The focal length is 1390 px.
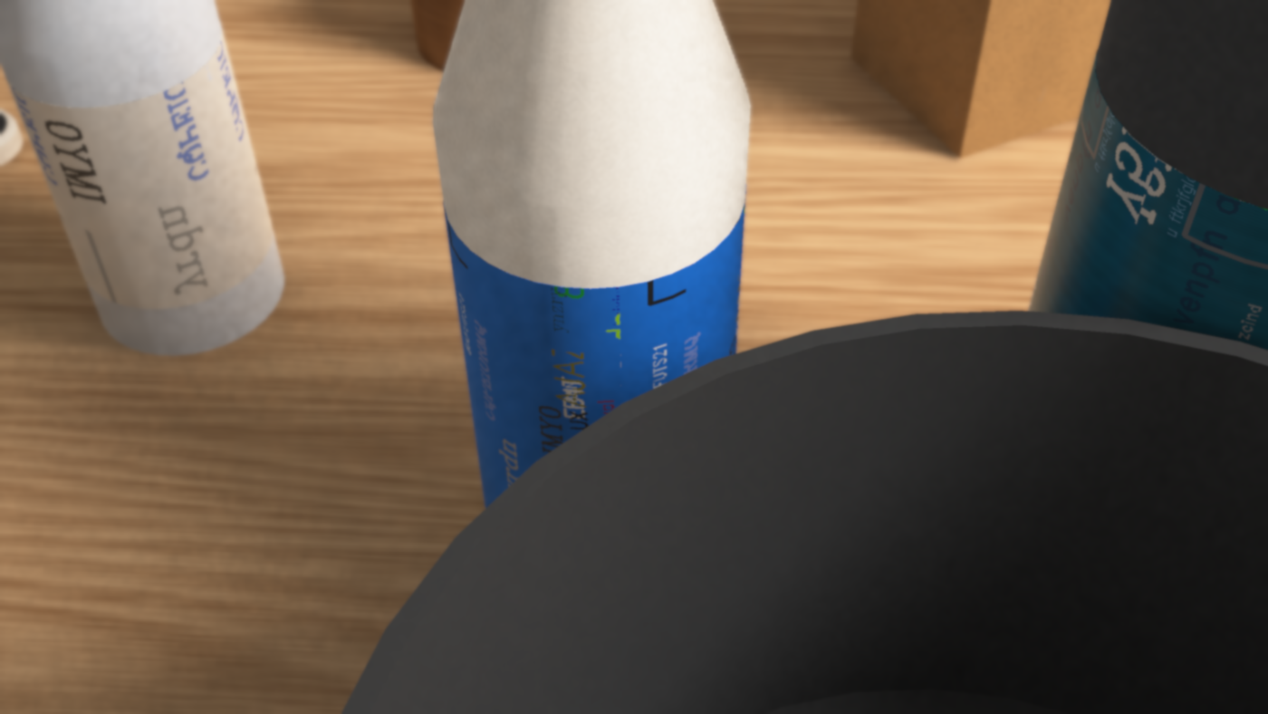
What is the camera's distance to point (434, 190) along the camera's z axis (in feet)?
1.201

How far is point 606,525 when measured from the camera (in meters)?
0.191

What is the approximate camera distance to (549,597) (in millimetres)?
189

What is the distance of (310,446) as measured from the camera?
0.999ft

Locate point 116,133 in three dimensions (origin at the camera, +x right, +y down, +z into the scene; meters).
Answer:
(-0.104, -0.045, 0.280)

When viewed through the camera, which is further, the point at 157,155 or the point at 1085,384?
the point at 157,155

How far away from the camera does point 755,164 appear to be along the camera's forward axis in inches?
14.67

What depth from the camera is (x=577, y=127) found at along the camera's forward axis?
0.189 meters

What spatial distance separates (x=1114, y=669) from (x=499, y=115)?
5.58 inches

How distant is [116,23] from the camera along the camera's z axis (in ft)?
0.872

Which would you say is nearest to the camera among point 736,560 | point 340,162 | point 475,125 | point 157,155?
point 475,125

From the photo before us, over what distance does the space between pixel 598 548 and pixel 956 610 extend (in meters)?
0.078

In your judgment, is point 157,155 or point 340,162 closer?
point 157,155

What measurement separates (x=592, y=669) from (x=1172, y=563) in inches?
3.62

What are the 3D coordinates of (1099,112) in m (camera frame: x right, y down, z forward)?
(0.066, -0.035, 0.198)

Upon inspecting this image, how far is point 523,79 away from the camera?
0.617ft

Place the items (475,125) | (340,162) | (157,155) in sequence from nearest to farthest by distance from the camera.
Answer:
(475,125) → (157,155) → (340,162)

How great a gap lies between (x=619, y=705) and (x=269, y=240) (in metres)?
0.157

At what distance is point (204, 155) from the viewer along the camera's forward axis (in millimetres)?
294

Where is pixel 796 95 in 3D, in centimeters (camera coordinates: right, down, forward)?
(4.6, -7.4, 39.4)

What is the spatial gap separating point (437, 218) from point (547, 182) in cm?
17.0

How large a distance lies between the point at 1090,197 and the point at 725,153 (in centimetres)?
5.4

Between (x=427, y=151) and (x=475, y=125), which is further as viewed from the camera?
(x=427, y=151)
